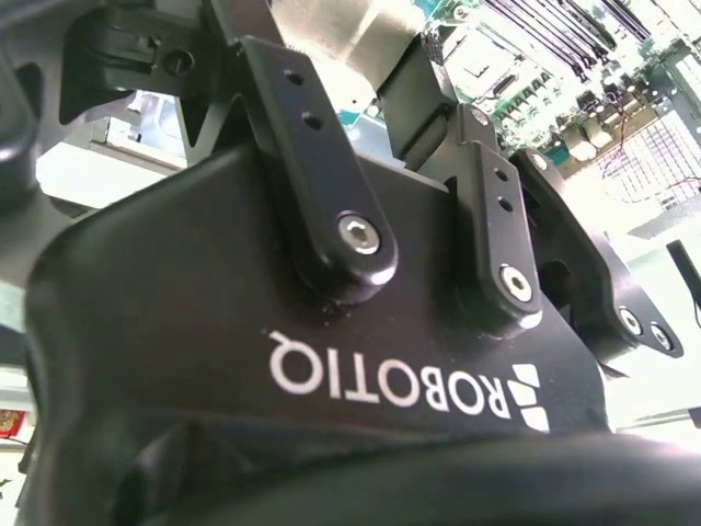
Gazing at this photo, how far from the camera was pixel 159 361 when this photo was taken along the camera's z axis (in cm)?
6.5

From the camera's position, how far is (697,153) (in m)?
0.357

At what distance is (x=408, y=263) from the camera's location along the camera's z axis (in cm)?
9.8

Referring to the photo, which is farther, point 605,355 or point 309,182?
point 605,355

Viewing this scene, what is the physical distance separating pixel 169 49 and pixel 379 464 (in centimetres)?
12.6

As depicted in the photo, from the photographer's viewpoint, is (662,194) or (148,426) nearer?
(148,426)

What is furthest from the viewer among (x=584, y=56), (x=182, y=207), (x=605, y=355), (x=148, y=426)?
(x=584, y=56)

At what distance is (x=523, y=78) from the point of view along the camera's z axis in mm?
377

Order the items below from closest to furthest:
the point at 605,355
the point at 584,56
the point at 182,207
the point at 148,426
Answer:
the point at 148,426 < the point at 182,207 < the point at 605,355 < the point at 584,56

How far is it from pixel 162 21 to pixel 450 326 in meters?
0.115

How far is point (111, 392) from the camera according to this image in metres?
0.060

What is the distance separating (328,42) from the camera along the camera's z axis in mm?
160

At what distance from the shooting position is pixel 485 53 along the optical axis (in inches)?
13.96

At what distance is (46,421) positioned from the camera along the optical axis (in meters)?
0.063

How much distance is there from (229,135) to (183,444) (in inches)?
3.22

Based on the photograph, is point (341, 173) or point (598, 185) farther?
point (598, 185)

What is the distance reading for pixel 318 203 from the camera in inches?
3.27

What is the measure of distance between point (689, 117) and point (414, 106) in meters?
0.339

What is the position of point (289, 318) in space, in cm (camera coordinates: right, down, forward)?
(-1.0, 1.0, 7.8)

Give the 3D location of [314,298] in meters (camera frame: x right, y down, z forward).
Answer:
(-0.006, 0.007, 0.082)

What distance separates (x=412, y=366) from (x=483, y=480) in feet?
0.080

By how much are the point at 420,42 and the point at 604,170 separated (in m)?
0.353

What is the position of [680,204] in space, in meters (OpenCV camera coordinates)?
(0.292, -0.050, 0.376)
